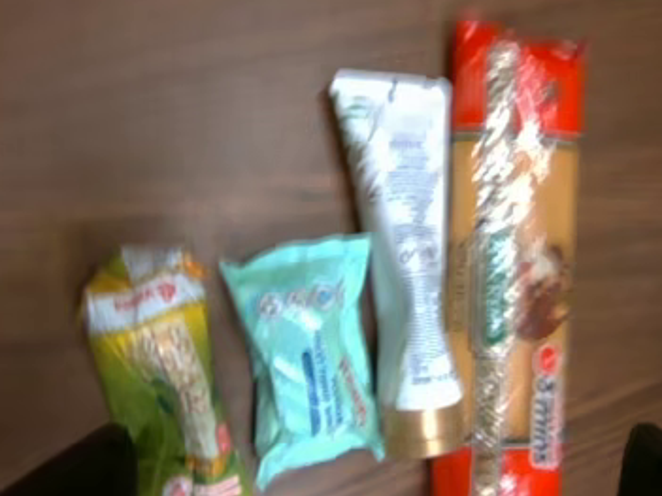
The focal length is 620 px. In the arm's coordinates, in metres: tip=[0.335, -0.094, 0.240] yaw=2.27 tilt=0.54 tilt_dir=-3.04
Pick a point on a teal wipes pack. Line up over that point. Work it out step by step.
Teal wipes pack: at (297, 287)
Going straight down, the gripper lands at: (218, 294)
Error right in the picture ≈ 0.037 m
Error up in the picture ≈ 0.005 m
Picture right, in the arm's axes = (cos(yaw), sin(yaw)) = (cos(2.27), sin(2.27)) = (-0.644, 0.765)
Picture up, in the arm's axes = (-sin(yaw), cos(yaw)) = (-0.765, -0.644)
Move = error right × picture right + error up × picture up = 0.037 × (-0.644, 0.765) + 0.005 × (-0.765, -0.644) = (-0.028, 0.025) m
New position = tip + move = (0.335, -0.094) + (-0.028, 0.025) = (0.307, -0.069) m
Distance to move = √((-0.028)² + 0.025²) = 0.038 m
Lined up before moving (within 0.02 m)? 0.038 ≥ 0.02, so no
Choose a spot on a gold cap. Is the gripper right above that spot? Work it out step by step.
Gold cap: at (423, 434)
Going straight down, the gripper lands at: (218, 294)
Error right in the picture ≈ 0.101 m
Error up in the picture ≈ -0.072 m
Picture right, in the arm's axes = (cos(yaw), sin(yaw)) = (cos(2.27), sin(2.27)) = (-0.644, 0.765)
Picture up, in the arm's axes = (-sin(yaw), cos(yaw)) = (-0.765, -0.644)
Move = error right × picture right + error up × picture up = 0.101 × (-0.644, 0.765) + (-0.072) × (-0.765, -0.644) = (-0.010, 0.124) m
New position = tip + move = (0.335, -0.094) + (-0.010, 0.124) = (0.325, 0.030) m
Distance to move = √((-0.010)² + 0.124²) = 0.124 m
Lined up (within 0.02 m)? 0.124 ≥ 0.02, so no
